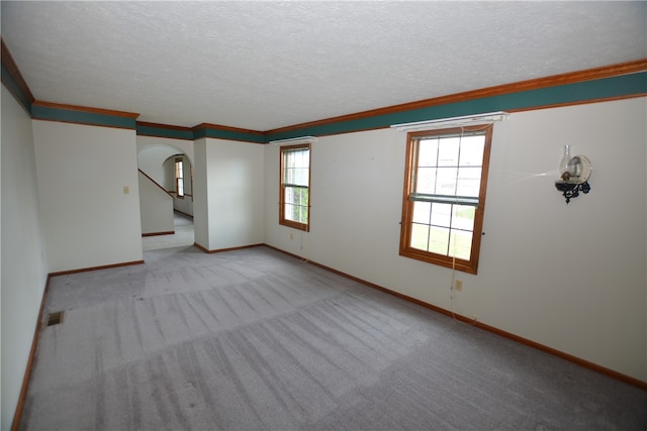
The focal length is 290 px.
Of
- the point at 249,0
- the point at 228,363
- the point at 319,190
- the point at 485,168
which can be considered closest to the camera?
the point at 249,0

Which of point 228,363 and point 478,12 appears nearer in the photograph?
point 478,12

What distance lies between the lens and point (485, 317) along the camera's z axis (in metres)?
2.99

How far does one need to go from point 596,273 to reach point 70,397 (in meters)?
3.98

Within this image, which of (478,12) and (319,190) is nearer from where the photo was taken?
(478,12)

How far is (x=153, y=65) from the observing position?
2.38 m

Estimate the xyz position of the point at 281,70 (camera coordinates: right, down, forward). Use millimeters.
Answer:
(-347, -1204, 2428)

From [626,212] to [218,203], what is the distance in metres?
5.43

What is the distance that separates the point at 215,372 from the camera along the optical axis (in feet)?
7.40

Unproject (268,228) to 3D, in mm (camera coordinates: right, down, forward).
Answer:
(-1152, 275, 6141)

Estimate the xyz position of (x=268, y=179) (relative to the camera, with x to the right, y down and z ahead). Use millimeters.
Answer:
(-1118, -738, 5957)

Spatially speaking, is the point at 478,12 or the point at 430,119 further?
the point at 430,119

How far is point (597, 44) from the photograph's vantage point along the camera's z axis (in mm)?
1860

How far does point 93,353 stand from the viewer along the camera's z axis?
8.02 ft

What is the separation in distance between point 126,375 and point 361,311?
2.23 metres

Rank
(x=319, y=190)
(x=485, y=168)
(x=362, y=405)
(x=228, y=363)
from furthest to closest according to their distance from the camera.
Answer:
(x=319, y=190)
(x=485, y=168)
(x=228, y=363)
(x=362, y=405)

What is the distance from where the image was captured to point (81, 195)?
13.8 feet

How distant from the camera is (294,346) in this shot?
2.62m

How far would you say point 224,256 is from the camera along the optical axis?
5.39 meters

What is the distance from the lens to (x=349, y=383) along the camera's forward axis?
7.18ft

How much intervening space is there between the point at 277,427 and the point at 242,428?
0.21 metres

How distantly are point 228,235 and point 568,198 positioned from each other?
204 inches

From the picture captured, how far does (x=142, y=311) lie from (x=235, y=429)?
2.04 metres
